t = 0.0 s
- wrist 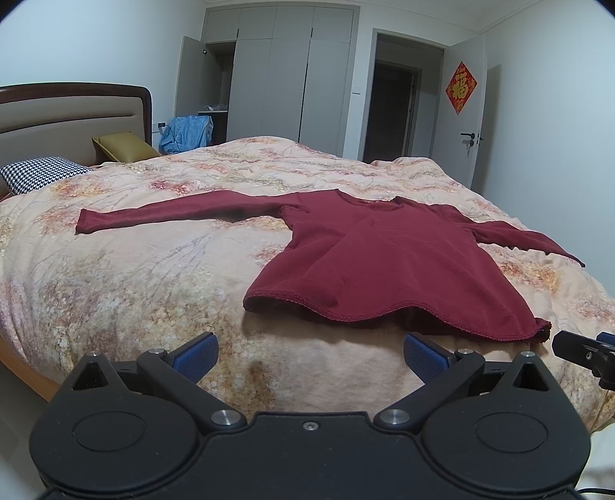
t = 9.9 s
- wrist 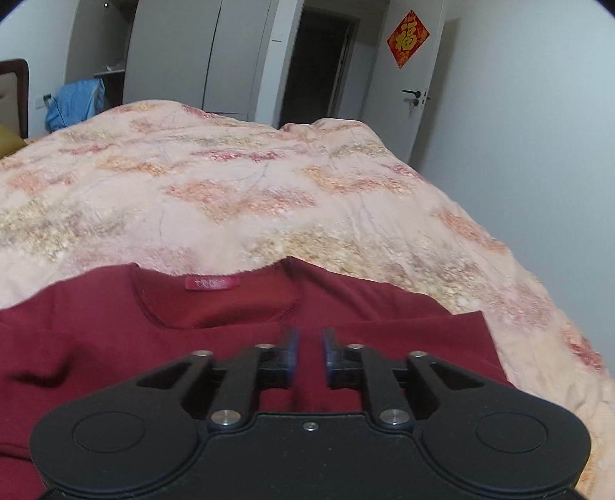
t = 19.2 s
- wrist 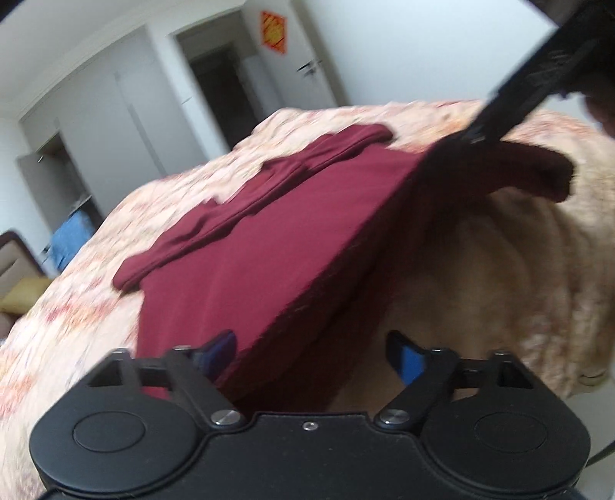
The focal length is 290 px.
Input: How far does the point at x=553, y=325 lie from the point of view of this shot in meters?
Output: Roughly 0.15 meters
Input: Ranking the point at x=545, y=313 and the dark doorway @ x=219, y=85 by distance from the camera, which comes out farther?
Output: The dark doorway @ x=219, y=85
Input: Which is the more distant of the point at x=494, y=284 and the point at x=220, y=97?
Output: The point at x=220, y=97
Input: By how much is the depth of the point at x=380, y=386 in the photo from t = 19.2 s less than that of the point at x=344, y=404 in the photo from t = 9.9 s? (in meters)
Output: 0.03 meters
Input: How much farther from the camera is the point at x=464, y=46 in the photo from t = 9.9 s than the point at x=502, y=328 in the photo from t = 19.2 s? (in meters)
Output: 1.36 meters
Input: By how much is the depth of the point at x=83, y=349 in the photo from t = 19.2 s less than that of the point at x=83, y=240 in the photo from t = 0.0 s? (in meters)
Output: 0.07 meters
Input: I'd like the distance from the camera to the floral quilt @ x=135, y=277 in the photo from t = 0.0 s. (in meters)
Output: Roughly 0.29 meters
